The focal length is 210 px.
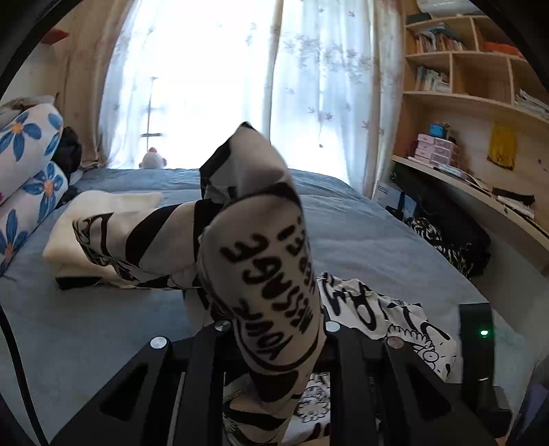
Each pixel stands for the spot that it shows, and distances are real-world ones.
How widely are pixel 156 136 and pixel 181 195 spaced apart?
26.29 inches

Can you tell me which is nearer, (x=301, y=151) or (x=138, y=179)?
(x=138, y=179)

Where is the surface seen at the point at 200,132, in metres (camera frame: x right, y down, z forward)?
(-0.423, -0.580, 1.073)

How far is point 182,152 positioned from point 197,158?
0.108 m

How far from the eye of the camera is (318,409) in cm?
17.6

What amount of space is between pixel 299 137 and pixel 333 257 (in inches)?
35.71

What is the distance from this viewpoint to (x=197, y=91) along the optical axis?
94.8 cm

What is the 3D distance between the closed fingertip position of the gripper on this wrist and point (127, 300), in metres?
0.301

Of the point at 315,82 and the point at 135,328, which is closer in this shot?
the point at 135,328

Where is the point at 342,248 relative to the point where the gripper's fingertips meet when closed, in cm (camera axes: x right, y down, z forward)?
(18.4, 0.6, 40.9)

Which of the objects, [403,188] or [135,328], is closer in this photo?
[135,328]

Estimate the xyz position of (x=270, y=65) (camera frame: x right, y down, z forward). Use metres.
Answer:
(-0.015, -0.922, 0.895)

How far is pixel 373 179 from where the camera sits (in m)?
1.284

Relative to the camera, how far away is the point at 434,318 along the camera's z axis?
1.060ft

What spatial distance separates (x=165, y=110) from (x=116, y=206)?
0.915 meters

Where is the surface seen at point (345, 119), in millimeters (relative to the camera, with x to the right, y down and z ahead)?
(433, -688, 1103)

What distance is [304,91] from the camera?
1.008m

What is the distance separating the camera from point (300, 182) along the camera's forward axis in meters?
1.001

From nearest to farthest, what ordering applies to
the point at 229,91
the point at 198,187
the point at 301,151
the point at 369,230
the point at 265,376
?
1. the point at 265,376
2. the point at 369,230
3. the point at 198,187
4. the point at 229,91
5. the point at 301,151

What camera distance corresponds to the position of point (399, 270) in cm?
47.7

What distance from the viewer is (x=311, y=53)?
34.61 inches

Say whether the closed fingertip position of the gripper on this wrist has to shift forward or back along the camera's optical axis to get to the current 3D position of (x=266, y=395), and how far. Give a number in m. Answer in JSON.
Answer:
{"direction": "back", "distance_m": 0.065}

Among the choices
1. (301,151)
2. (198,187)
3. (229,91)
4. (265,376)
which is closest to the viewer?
(265,376)

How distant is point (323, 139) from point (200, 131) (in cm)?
73.8

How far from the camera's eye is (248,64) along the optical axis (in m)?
0.886

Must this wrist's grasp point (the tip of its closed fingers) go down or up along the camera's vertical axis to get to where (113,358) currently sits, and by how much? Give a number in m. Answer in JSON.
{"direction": "down", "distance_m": 0.136}

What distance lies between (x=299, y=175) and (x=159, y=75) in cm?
104.1
